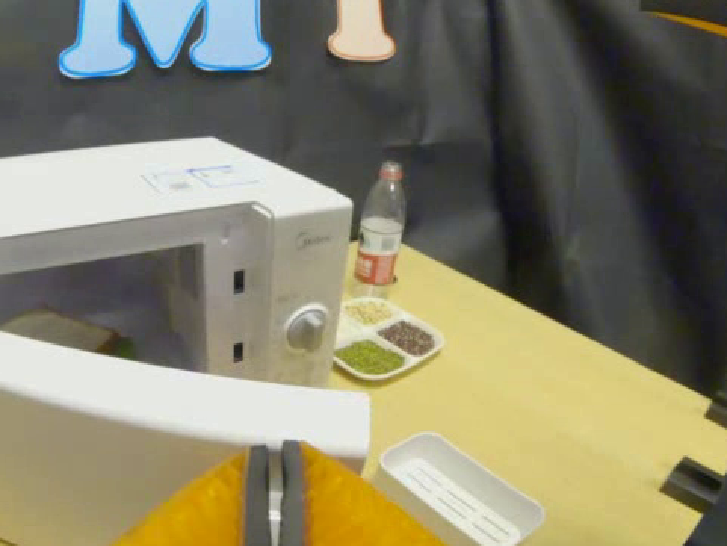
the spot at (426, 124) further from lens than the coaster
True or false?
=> I don't see the coaster anywhere in the frame.
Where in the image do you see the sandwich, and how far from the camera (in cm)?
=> (70, 330), 43 cm
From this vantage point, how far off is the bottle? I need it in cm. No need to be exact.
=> 70 cm
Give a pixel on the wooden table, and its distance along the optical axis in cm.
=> (569, 406), 58 cm
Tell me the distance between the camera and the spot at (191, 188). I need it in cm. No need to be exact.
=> 38 cm
